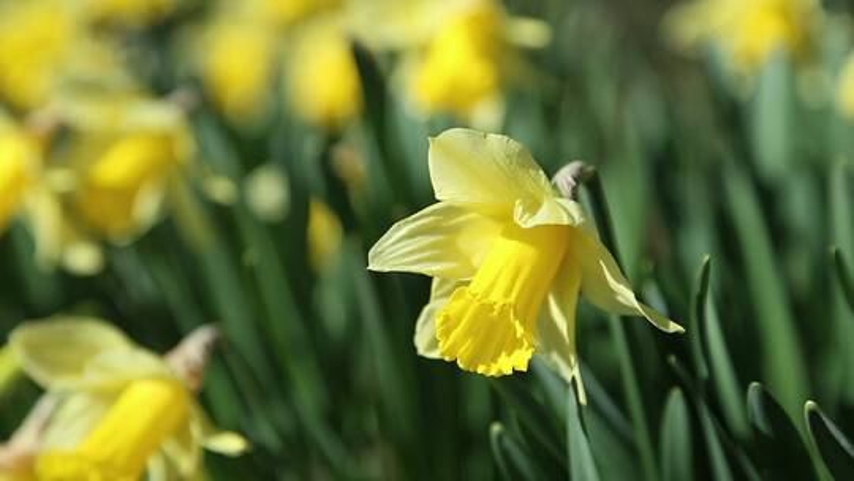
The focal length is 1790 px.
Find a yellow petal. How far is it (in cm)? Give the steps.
Position in the image: (81, 355)
Edges: (10, 344), (168, 371)
Size in the image = sqrt((168 - 10)^2 + (371 - 344)^2) = 160 px
Actual size: about 4.4 cm
Depth = focal length * actual size / size in the image = 1790 * 4.4 / 160 = 49.2 cm
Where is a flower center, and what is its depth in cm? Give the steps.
Position in the image: (502, 302)
Edges: (462, 367), (547, 227)
Size in the image = sqrt((547 - 462)^2 + (367 - 227)^2) = 164 px
Actual size: about 3.8 cm
Depth = focal length * actual size / size in the image = 1790 * 3.8 / 164 = 41.5 cm
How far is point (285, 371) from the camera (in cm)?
59.1
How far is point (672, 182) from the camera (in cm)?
67.3
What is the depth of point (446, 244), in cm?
42.3
